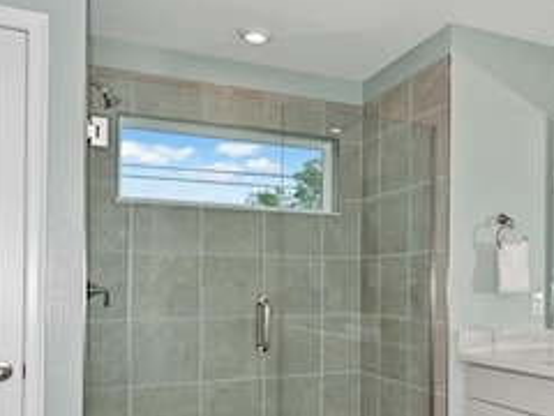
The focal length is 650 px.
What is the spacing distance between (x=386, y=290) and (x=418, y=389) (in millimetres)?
552

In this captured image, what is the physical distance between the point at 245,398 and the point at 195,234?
2.80 feet

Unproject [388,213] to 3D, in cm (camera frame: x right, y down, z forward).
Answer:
(60, 4, 338)

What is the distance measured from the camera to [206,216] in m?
3.31

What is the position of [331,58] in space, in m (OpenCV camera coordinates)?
(0.32, -0.78, 3.66)

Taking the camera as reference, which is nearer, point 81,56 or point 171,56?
point 81,56

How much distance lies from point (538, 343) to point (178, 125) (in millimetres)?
2029

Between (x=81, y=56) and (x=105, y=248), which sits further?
(x=105, y=248)

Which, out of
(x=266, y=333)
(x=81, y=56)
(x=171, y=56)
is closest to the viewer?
(x=81, y=56)

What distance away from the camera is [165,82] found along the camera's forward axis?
367 centimetres

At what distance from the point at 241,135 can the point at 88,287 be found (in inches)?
40.5

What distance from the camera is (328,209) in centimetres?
338

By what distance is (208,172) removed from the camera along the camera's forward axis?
3.21m

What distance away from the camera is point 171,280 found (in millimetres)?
3391

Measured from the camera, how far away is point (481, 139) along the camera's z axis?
9.92 ft

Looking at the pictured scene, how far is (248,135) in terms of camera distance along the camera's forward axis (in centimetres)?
317

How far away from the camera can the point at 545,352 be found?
2.93 m

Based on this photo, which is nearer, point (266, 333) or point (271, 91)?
point (266, 333)

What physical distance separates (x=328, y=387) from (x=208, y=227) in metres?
0.99

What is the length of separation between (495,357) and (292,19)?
5.97 feet

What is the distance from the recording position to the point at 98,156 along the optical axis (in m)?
2.95

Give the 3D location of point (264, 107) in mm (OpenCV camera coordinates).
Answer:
(-36, -539, 3827)

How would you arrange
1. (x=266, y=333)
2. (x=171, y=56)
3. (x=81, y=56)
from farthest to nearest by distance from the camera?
1. (x=171, y=56)
2. (x=266, y=333)
3. (x=81, y=56)
